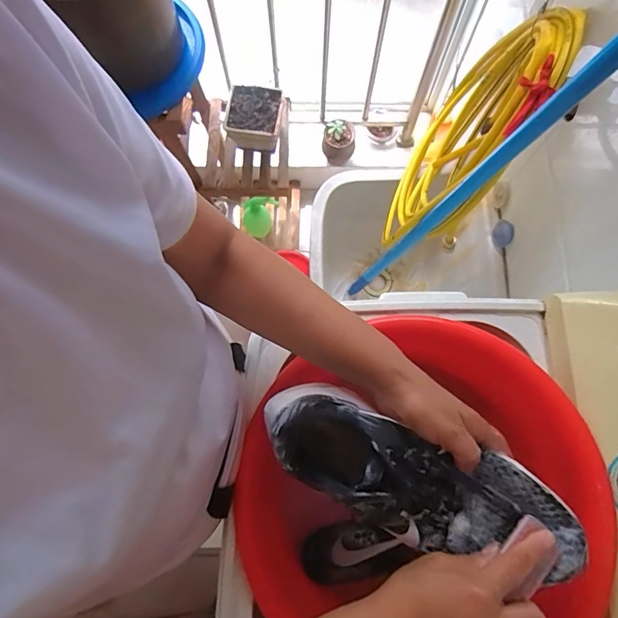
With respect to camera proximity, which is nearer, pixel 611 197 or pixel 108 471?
pixel 108 471

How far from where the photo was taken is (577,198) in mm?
798

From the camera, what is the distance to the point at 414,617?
0.319 metres

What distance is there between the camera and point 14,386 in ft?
0.682

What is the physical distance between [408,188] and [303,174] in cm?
48.0

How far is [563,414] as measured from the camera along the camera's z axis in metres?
0.439

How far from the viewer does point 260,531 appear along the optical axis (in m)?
0.478

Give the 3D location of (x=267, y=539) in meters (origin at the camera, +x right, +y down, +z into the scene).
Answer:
(-0.046, 0.253, 0.478)

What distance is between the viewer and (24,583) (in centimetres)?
21.0

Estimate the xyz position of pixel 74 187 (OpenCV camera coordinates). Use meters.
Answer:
(-0.119, -0.062, 0.221)

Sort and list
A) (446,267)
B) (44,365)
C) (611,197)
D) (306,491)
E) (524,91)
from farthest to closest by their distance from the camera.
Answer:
(446,267), (611,197), (524,91), (306,491), (44,365)

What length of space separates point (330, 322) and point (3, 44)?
28.8 cm

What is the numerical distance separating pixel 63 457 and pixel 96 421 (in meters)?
0.023

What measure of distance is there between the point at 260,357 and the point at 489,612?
1.053 feet

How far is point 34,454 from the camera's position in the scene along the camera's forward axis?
0.218 metres

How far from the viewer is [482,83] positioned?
895 millimetres

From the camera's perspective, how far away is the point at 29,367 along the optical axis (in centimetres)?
21.2

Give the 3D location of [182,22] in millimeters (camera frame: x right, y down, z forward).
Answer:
(-243, -550, 831)

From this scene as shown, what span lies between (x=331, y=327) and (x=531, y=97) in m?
0.480

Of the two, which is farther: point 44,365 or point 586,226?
point 586,226

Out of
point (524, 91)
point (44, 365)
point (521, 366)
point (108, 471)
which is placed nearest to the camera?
point (44, 365)

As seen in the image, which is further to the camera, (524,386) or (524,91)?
(524,91)

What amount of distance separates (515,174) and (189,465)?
81.0 centimetres
